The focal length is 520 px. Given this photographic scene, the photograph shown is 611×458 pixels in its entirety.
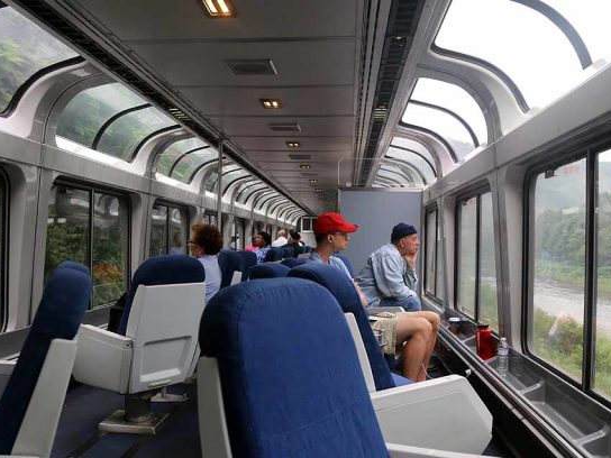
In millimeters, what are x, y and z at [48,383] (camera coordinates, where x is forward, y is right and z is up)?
(1902, -968, -582)

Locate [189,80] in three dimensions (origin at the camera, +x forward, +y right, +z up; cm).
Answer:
(520, -119, 152)

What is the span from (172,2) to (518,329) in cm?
396

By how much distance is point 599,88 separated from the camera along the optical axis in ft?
9.68

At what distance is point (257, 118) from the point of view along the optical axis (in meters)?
6.86

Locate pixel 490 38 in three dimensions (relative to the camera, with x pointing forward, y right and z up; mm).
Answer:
(4504, 1580, 1633)

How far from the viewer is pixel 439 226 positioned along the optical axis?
312 inches

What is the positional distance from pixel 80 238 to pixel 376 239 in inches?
163

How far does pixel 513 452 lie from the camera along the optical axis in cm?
372

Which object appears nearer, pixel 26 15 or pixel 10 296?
pixel 26 15

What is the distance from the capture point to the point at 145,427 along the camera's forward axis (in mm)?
4124

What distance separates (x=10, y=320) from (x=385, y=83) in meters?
4.40

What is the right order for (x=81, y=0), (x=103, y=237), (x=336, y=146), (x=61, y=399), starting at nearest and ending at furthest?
(x=61, y=399)
(x=81, y=0)
(x=103, y=237)
(x=336, y=146)

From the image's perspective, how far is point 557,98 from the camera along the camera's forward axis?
3595mm

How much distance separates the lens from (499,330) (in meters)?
5.02

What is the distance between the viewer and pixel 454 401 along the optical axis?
2.41 m

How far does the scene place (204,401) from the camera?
1088 mm

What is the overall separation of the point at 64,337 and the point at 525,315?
403 cm

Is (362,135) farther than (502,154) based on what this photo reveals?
Yes

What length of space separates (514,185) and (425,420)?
119 inches

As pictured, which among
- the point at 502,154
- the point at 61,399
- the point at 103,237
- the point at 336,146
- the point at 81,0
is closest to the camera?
the point at 61,399

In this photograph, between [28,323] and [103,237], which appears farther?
[103,237]

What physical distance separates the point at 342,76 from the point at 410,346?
2614 mm
